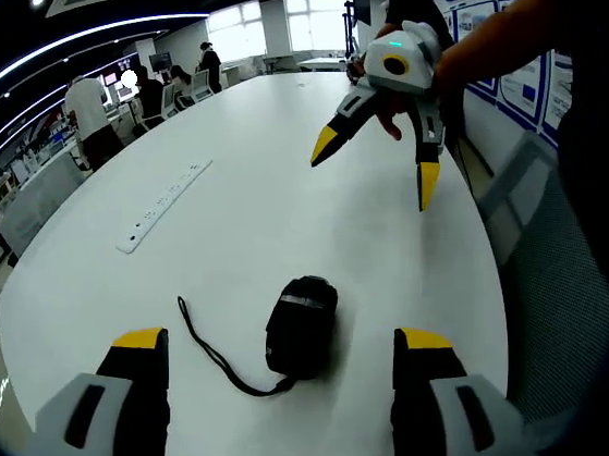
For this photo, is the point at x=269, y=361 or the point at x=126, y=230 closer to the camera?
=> the point at x=269, y=361
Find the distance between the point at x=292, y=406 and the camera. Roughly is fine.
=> ~0.17 metres
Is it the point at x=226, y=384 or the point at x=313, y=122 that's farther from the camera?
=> the point at x=313, y=122
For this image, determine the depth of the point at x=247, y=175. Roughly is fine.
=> ~0.44 metres
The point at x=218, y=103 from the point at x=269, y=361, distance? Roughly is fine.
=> ~1.18 metres
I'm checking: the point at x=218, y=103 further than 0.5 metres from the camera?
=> yep
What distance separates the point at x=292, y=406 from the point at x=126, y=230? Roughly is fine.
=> ~0.41 metres
